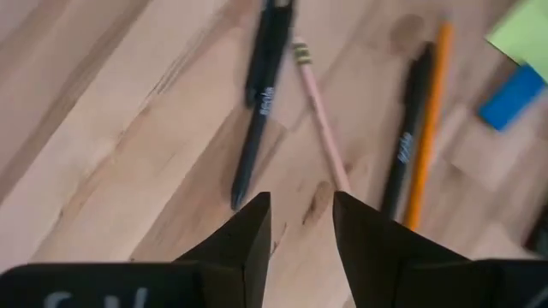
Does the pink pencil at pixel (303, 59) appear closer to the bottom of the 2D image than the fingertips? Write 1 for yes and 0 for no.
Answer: 0
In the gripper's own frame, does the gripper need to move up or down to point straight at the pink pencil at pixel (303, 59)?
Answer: up
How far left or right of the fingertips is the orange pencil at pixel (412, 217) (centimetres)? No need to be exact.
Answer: right: 8 cm
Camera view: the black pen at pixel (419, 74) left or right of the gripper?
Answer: right
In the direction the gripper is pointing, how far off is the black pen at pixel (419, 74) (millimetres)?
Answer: 94 mm
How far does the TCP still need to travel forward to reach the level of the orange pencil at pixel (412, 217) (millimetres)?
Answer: 58 mm
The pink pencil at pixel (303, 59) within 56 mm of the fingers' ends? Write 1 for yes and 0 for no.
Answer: 0
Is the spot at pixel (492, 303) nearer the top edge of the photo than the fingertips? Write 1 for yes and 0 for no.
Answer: 0
